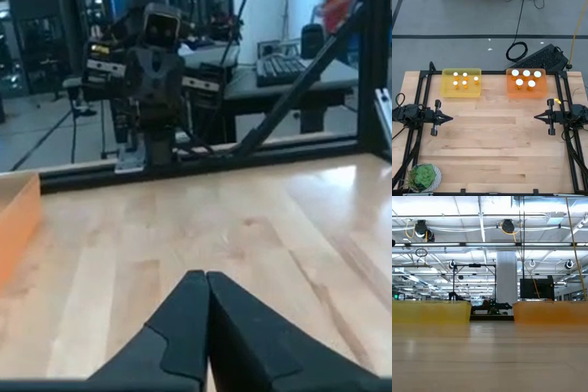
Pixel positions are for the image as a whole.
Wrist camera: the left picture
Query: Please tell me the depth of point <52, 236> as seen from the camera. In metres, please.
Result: 0.572
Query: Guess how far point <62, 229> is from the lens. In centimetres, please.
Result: 58.9
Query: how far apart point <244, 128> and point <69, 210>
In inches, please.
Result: 22.6
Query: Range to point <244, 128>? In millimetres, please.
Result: 1098
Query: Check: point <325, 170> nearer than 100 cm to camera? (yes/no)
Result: Yes
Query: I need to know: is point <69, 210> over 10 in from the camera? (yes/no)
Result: Yes
